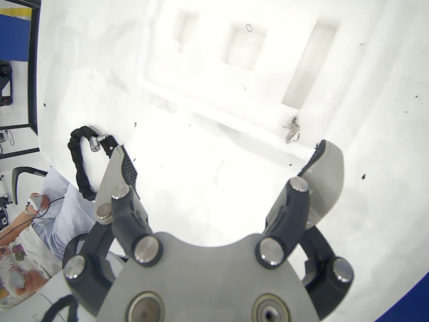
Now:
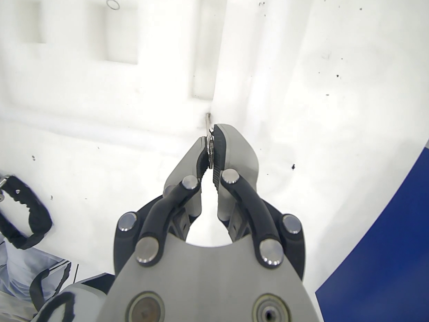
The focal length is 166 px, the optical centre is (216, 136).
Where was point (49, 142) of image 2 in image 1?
[154, 114]
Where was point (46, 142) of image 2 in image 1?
[152, 113]
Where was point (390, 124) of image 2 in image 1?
out of view
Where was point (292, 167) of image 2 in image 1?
[362, 177]
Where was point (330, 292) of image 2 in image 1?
out of view
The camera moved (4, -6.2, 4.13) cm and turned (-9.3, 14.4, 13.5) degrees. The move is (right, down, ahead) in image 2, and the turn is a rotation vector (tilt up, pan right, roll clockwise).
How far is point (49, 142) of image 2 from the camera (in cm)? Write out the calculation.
In image 1: (154, 114)
Lens distortion: too large to triangulate
Estimated depth ~ 23.2 cm
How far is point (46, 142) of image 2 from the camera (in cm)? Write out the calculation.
In image 1: (152, 113)
Lens distortion: too large to triangulate
Estimated depth ~ 23.3 cm
